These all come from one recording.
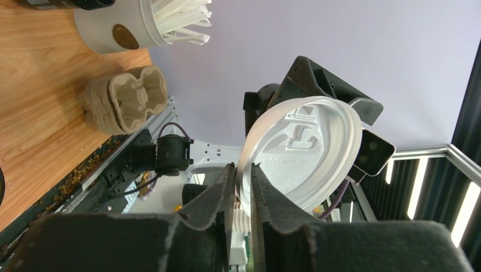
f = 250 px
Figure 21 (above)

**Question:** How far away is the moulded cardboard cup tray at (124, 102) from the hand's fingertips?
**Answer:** 426 mm

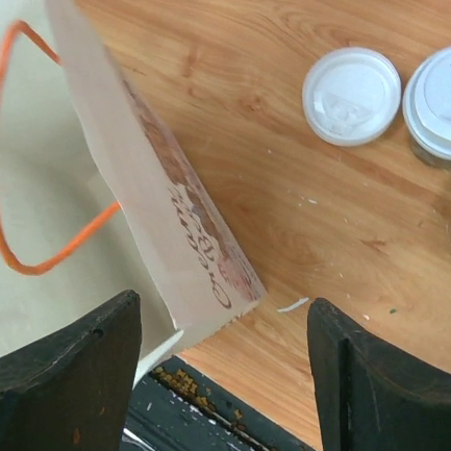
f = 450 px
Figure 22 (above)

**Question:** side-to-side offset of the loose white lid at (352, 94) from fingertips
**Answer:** 113 mm right

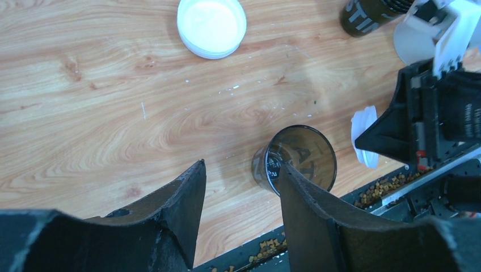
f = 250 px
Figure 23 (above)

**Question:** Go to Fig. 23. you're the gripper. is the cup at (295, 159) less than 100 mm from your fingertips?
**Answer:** No

